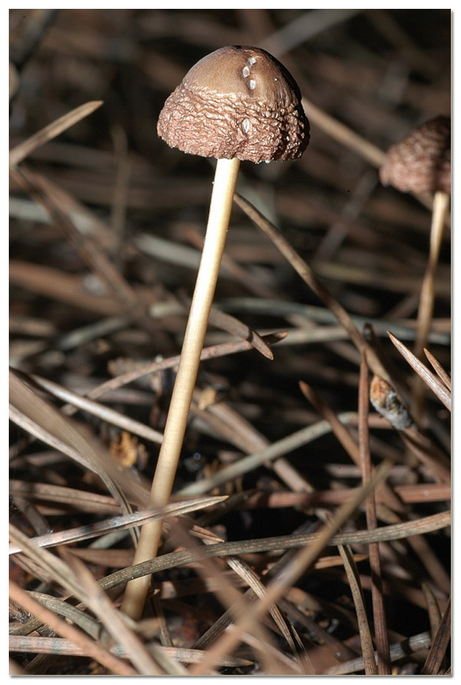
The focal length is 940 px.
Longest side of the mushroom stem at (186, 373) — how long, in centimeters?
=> 5.4 cm
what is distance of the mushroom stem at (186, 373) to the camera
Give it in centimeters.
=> 10.9 cm
